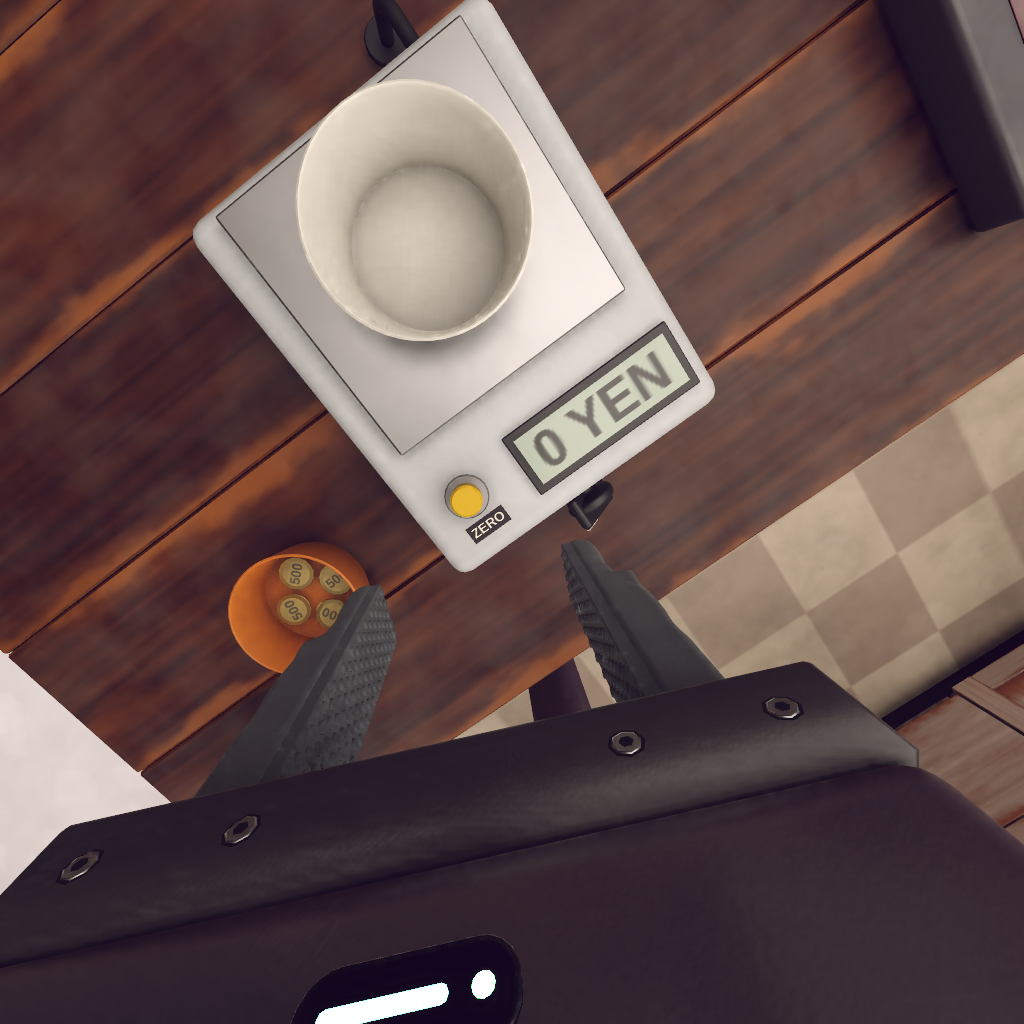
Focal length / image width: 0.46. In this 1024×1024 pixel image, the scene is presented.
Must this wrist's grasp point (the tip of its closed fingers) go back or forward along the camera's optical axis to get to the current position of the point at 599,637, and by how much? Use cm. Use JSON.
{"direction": "back", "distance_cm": 5.7}

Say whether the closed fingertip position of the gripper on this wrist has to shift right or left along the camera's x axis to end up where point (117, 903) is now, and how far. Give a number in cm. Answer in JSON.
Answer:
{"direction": "left", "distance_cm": 3.2}

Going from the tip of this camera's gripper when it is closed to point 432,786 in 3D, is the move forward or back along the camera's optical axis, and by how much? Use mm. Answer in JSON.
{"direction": "back", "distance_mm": 120}

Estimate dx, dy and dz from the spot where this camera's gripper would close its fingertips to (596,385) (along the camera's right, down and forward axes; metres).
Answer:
(0.059, -0.100, 0.090)

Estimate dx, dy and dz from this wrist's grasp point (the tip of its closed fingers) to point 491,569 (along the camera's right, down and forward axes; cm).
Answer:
(-0.3, 1.5, 20.4)

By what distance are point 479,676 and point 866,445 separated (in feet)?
1.168

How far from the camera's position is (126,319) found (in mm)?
331

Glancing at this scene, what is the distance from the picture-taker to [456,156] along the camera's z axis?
0.228m

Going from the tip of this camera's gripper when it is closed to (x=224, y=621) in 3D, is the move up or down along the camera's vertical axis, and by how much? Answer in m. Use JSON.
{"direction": "down", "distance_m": 0.055}

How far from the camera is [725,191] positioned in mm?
336

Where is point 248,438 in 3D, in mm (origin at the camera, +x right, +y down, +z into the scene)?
(-189, -53, 353)

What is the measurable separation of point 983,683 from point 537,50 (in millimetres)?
1813

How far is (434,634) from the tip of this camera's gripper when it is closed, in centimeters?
22.9

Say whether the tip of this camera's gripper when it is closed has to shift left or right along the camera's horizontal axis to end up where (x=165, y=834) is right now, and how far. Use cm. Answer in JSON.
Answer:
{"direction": "left", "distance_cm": 3.3}

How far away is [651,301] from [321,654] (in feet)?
0.789

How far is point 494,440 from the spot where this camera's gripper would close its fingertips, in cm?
12.0

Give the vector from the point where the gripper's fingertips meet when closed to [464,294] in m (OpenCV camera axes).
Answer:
(-0.012, -0.142, 0.070)

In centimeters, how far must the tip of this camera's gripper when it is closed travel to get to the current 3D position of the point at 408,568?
21.1

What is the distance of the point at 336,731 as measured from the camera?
11.6 cm

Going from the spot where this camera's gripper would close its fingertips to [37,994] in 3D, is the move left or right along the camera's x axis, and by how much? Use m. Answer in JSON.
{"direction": "left", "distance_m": 0.033}
